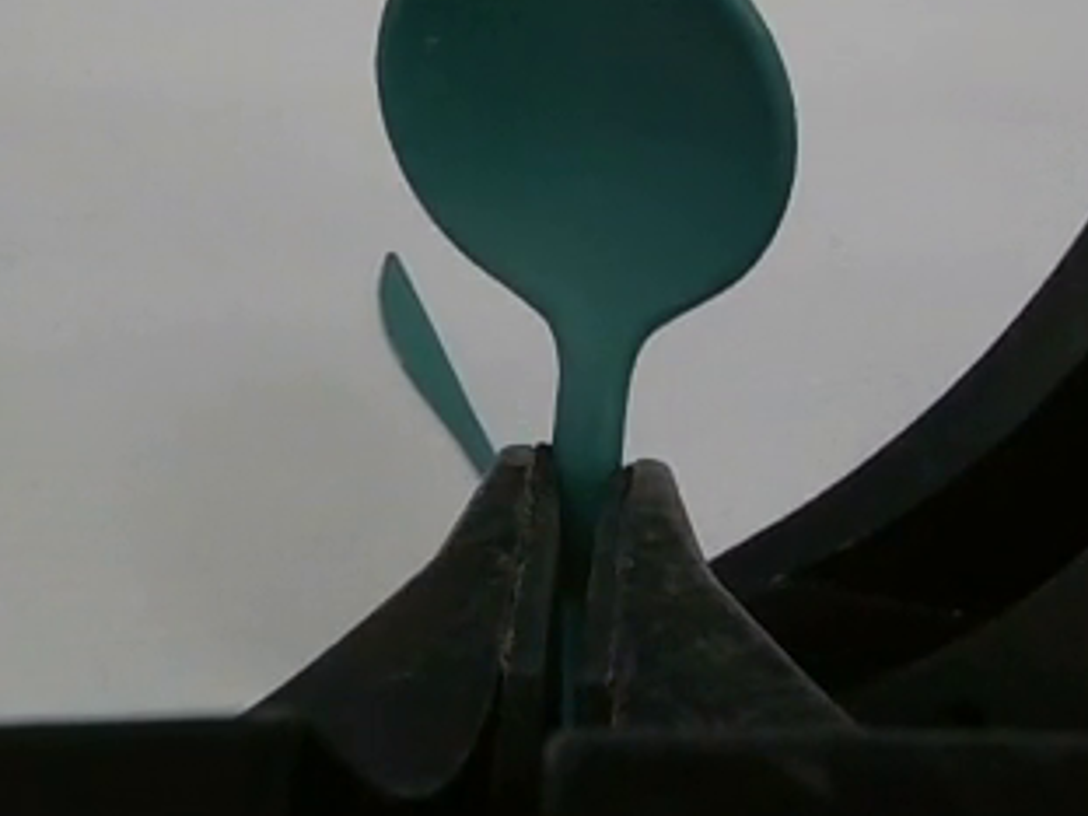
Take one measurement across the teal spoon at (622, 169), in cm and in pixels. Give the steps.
True size ≈ 3.6 cm
Edges: (461, 249), (790, 86)
Apparent size = √((790 - 461)² + (249 - 86)²) = 367 px
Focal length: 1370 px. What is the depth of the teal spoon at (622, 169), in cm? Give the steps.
Depth = focal length · true size / apparent size = 1370 · 3.6 / 367 = 13.4 cm
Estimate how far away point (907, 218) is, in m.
0.49
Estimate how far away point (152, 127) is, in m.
0.42
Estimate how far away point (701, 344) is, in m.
0.45
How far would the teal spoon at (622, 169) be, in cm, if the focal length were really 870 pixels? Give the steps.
Depth = focal length · true size / apparent size = 870 · 3.6 / 367 = 8.5 cm
